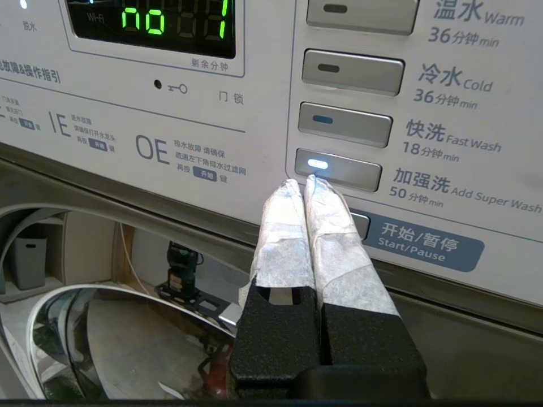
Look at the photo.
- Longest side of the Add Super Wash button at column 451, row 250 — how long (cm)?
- Roughly 4.0 cm
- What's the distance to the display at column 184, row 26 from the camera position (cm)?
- Roughly 13.5 cm
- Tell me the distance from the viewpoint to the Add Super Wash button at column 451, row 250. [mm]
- Roughly 134 mm
